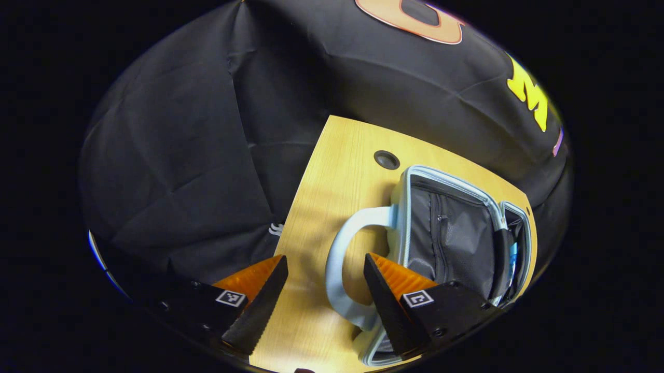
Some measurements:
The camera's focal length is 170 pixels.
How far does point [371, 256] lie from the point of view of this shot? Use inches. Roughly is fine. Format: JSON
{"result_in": 5}
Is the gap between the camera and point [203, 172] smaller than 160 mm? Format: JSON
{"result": false}
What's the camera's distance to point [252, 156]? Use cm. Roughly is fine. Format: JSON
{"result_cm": 45}
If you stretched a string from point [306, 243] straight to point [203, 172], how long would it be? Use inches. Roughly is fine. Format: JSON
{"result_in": 14}
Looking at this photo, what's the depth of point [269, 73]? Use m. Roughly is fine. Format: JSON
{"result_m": 0.28}
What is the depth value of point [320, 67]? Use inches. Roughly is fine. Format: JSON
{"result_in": 11}
